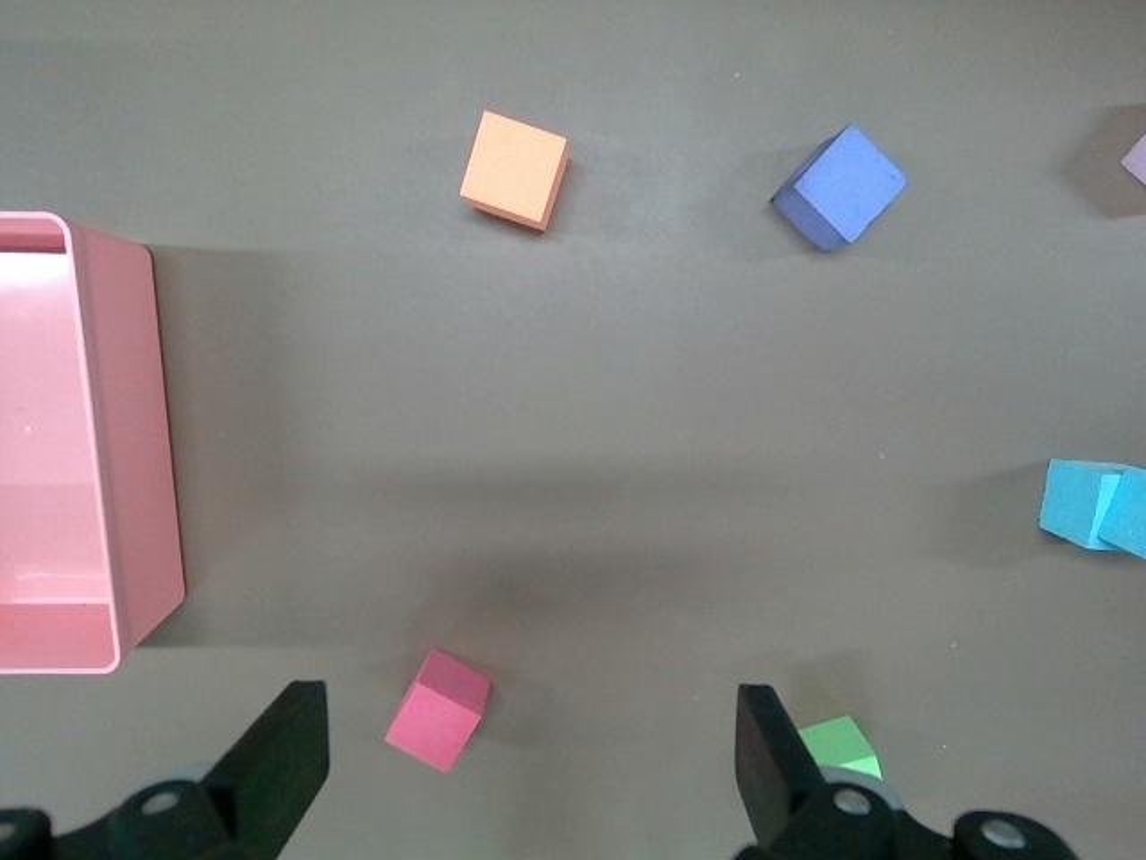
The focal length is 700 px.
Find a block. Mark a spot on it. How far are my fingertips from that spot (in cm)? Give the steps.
Where the fingertips would meet: at (535, 700), depth ≈ 16.4 cm
Block: at (837, 192), depth ≈ 48.5 cm
Forward = object depth - fingertip depth = 48.5 - 16.4 = 32.1 cm
Right of the fingertips ≈ 19.2 cm
Down from the fingertips ≈ -23.4 cm
Straight-line distance = √(forward² + right² + down²) = √(32.1² + 19.2² + (-23.4)²) = 44.1 cm
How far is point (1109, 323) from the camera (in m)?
0.562
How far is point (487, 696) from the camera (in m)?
0.613
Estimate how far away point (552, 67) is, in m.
0.529
